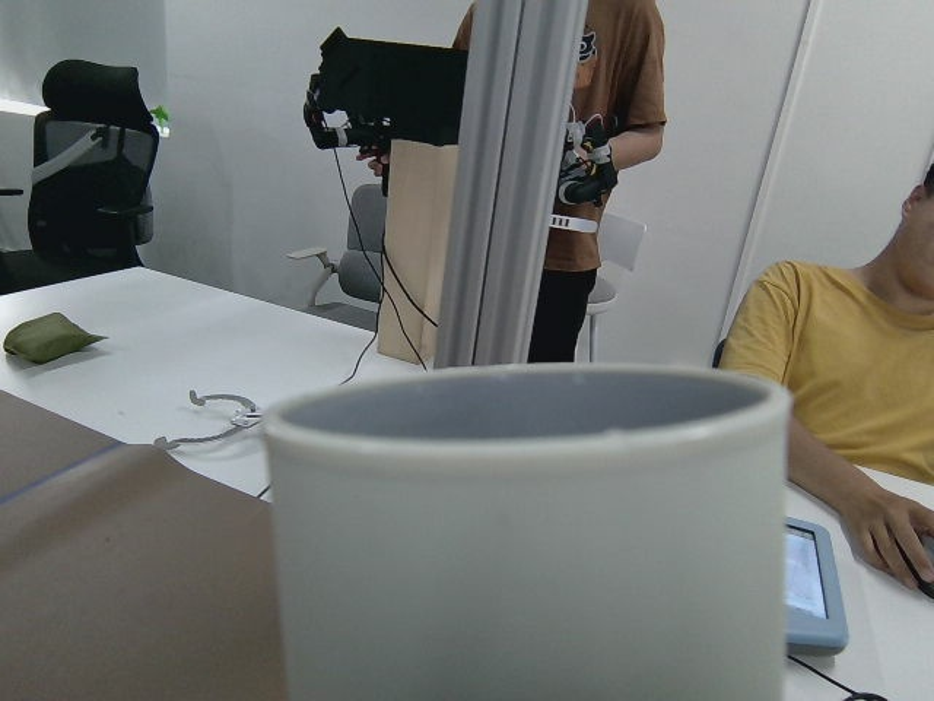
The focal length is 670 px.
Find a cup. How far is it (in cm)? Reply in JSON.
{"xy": [501, 532], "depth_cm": 10.8}
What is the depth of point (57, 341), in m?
1.116
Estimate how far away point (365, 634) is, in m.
0.115
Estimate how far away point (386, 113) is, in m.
1.142
